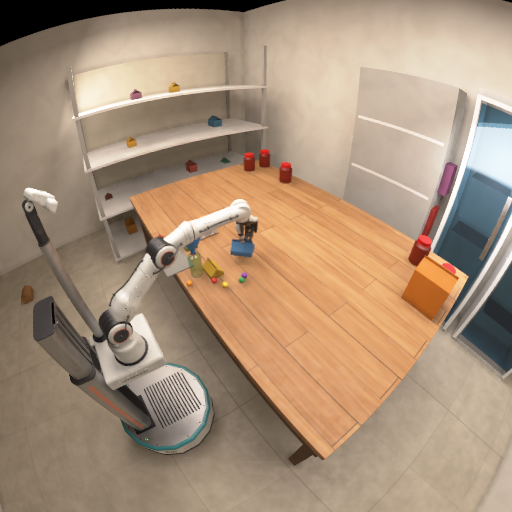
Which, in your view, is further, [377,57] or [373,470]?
[377,57]

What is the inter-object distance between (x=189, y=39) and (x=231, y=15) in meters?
0.806

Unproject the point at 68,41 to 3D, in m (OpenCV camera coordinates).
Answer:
(-2.246, -2.570, 1.772)

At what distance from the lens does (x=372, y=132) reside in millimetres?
1978

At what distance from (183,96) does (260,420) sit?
3.801 metres

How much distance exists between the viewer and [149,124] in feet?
9.840

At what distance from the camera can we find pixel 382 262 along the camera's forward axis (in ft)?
4.886

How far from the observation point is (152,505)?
1.026 meters

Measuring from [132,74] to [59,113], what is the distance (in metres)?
1.048

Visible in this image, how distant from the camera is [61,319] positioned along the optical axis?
749 millimetres

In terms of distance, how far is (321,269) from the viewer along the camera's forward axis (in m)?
1.447

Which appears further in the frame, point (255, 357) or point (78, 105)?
point (78, 105)

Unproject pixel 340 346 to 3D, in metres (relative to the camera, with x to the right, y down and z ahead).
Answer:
(0.371, 0.398, 1.059)

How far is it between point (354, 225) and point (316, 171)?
5.398ft

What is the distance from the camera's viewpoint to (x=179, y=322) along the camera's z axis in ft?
7.324

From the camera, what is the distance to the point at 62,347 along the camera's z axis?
2.235ft

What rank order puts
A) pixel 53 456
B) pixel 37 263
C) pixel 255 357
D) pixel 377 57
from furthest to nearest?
pixel 37 263, pixel 377 57, pixel 53 456, pixel 255 357

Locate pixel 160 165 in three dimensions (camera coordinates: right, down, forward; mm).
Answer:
(-1375, -1303, 3433)

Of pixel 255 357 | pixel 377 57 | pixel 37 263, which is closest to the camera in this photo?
pixel 255 357

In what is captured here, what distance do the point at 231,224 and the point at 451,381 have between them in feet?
7.499

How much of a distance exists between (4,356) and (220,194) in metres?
2.877

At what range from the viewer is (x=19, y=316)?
6.920ft

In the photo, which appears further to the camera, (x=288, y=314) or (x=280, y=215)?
(x=280, y=215)
